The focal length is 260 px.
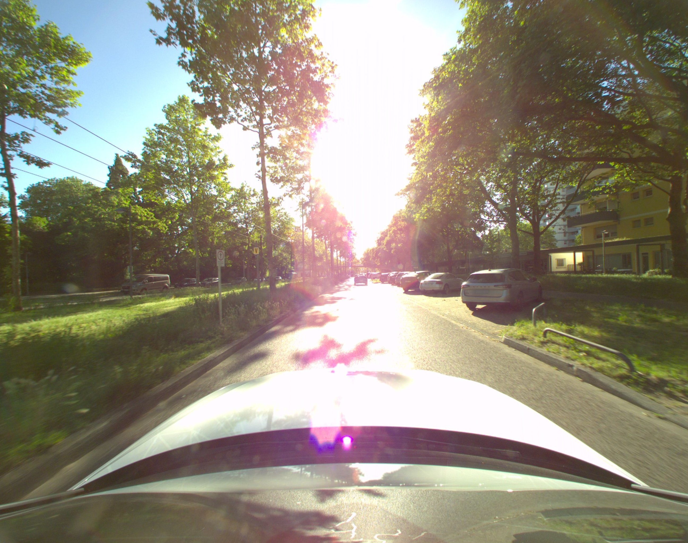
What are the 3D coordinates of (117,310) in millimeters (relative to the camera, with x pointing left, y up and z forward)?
(10646, -1854, 11842)

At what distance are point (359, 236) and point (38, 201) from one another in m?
64.2

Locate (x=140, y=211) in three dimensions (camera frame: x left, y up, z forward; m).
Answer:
(21.11, 5.83, 26.13)

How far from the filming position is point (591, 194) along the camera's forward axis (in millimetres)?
24447

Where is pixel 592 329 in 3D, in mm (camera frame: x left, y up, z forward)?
(-5227, -1250, 5514)

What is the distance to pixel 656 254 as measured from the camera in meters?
24.7

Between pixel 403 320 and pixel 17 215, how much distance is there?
16.8 metres

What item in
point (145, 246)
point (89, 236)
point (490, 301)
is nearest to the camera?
point (490, 301)

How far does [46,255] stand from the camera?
34060mm

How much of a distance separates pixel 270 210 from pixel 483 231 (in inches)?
1245

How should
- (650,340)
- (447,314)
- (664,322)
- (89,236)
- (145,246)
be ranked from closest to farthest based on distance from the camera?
(650,340), (664,322), (447,314), (89,236), (145,246)

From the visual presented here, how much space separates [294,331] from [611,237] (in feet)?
125

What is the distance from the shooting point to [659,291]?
967cm

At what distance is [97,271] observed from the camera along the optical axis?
3367 centimetres

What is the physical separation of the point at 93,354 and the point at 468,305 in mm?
10384

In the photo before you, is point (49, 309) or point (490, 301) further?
point (49, 309)

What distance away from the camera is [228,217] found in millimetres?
33471

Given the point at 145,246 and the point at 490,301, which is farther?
the point at 145,246

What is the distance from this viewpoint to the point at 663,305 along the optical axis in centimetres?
785

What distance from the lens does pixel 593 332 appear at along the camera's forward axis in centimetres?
521

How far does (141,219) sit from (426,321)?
3087 centimetres

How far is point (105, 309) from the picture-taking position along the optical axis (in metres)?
12.5

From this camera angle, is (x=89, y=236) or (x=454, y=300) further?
(x=89, y=236)
